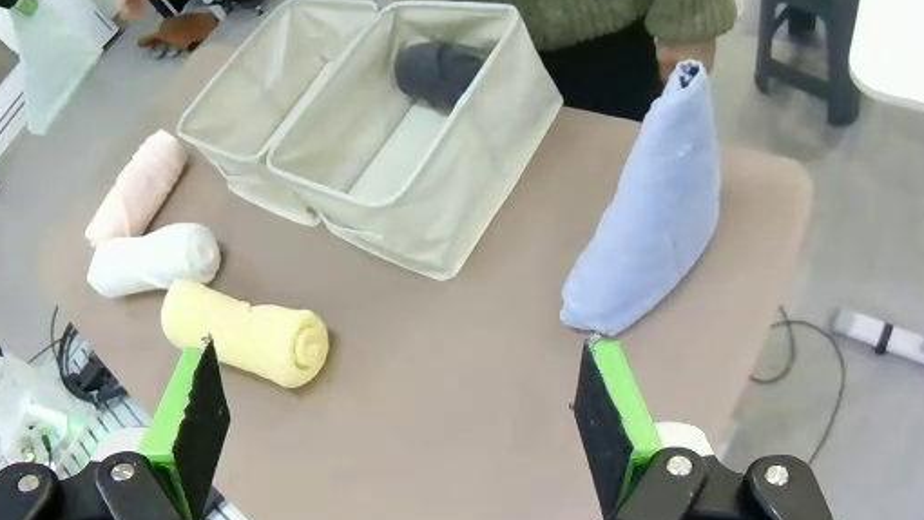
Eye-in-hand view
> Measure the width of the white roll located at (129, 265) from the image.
0.076 metres
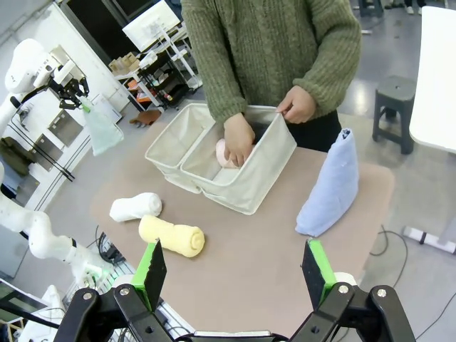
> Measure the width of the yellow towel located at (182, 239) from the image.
0.074 metres
